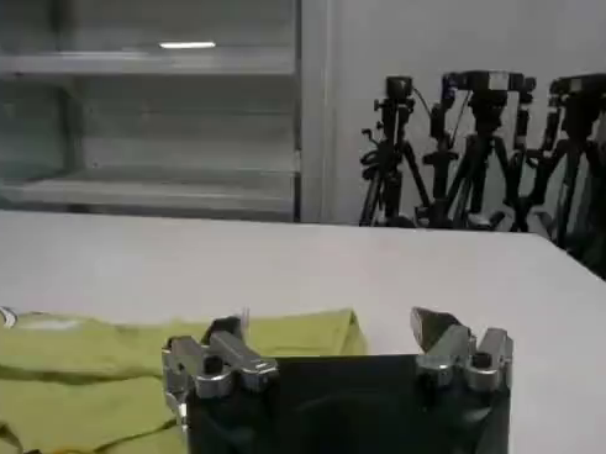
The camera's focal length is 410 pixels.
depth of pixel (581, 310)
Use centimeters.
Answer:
41.5 cm.
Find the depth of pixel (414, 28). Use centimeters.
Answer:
146.1 cm.
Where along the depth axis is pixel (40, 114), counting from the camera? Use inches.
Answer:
56.2 in.
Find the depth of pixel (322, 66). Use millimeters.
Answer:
1442 mm.
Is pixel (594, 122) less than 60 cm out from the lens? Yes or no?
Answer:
No.
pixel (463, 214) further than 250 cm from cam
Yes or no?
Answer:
No.
